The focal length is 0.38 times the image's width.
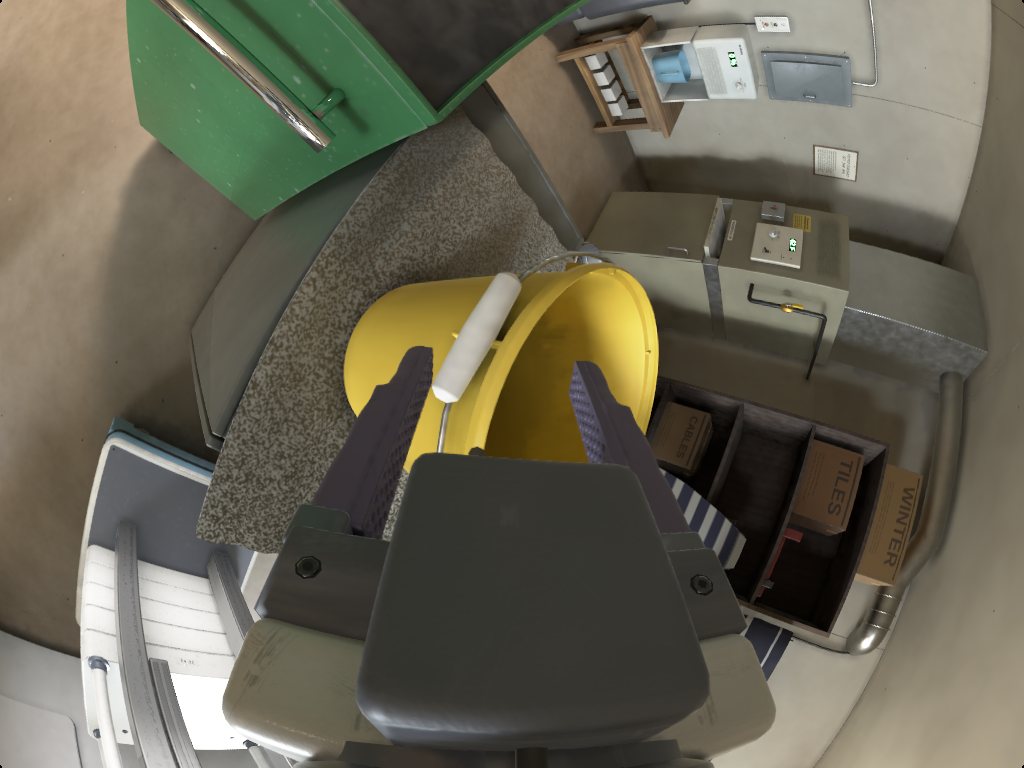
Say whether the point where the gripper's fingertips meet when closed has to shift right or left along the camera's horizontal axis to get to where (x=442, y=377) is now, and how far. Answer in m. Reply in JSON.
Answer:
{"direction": "left", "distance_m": 0.035}

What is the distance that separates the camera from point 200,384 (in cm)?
45.5

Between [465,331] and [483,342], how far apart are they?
0.041ft

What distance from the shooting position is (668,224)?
1.887 metres

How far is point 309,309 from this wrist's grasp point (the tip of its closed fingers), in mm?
292

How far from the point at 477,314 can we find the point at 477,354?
24 mm

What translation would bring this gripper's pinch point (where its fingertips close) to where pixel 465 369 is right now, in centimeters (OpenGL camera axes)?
(-2.2, 0.2, -5.0)

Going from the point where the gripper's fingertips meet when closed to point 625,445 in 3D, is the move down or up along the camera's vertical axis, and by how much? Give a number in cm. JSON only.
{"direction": "down", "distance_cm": 2.4}

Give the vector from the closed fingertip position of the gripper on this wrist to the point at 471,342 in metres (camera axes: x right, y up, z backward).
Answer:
(-0.019, 0.018, -0.051)

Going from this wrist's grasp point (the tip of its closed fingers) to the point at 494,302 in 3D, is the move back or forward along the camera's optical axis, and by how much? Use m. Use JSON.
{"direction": "forward", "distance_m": 0.057}

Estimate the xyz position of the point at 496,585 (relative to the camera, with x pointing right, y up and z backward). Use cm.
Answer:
(-0.1, -1.9, -3.3)

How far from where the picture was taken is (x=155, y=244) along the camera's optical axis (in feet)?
2.243

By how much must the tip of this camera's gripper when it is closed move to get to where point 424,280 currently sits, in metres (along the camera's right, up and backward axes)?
(-0.107, 0.125, -0.299)

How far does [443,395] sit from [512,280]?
81 mm

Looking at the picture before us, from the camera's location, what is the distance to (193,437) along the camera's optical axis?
0.897 metres

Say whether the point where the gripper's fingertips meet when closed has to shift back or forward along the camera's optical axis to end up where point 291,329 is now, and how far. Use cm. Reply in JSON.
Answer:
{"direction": "forward", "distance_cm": 18.4}

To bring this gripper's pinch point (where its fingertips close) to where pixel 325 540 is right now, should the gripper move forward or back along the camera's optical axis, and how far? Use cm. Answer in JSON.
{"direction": "back", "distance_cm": 11.1}

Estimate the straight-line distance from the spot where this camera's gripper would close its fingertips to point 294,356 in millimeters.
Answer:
300

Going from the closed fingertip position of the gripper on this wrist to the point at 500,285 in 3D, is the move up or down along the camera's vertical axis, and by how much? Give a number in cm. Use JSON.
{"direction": "up", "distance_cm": 5.4}

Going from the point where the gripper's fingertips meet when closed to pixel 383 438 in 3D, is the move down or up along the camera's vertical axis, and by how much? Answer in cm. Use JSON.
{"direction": "down", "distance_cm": 2.1}
